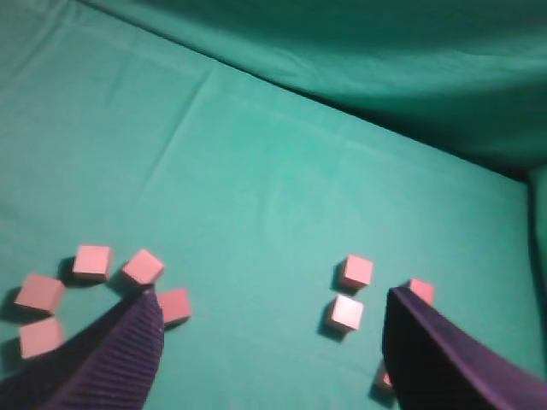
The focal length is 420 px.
- is the pink-topped cube at (145,268) left or right of the pink cube at (40,294) in this picture?
- Right
- Can you tell me if the pink-topped cube at (145,268) is too wide for a gripper that opens to 57 millimeters?
- No
